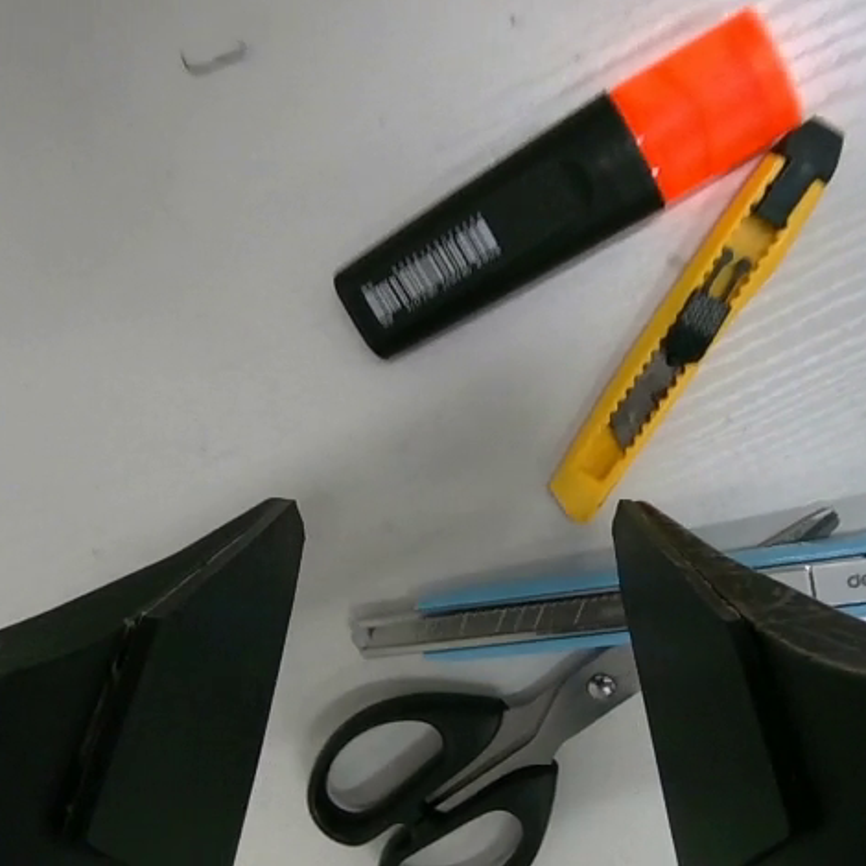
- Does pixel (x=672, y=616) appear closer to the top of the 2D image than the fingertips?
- No
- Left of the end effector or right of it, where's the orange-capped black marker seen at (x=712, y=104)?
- Right
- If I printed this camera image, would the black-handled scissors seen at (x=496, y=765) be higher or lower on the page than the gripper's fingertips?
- Lower
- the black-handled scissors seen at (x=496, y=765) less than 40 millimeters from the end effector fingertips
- No
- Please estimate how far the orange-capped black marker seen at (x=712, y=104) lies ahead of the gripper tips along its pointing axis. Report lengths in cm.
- Approx. 6.3 centimeters
